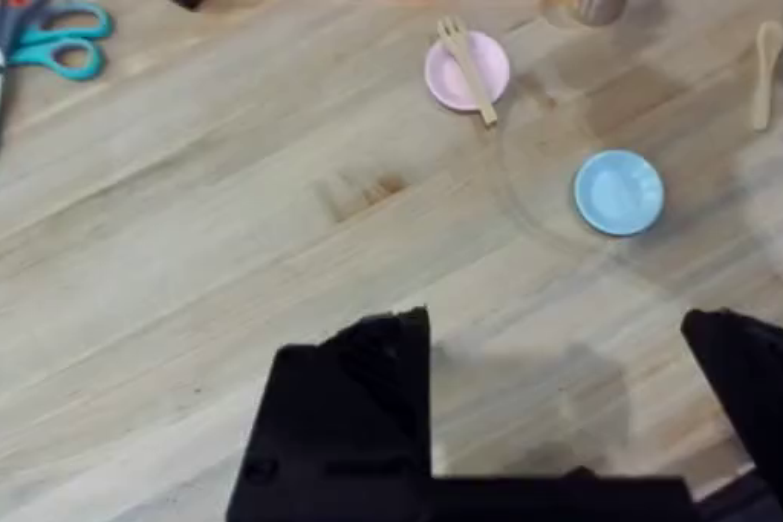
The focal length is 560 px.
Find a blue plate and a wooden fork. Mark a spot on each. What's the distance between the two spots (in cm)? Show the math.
Blue plate: pixel (617, 181), depth ~ 50.9 cm
Wooden fork: pixel (451, 28), depth ~ 54.0 cm
Offset across the image ~ 21.5 cm
Depth offset = 54.0 - 50.9 = 3.1 cm
Total distance = sqrt(offset across the image**2 + depth offset**2) = sqrt(21.5**2 + 3.1**2) = 21.7 cm
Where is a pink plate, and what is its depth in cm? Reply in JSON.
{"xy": [444, 75], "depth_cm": 52.9}
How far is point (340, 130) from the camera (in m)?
0.527
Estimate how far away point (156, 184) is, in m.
0.521
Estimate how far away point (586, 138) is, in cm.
52.2
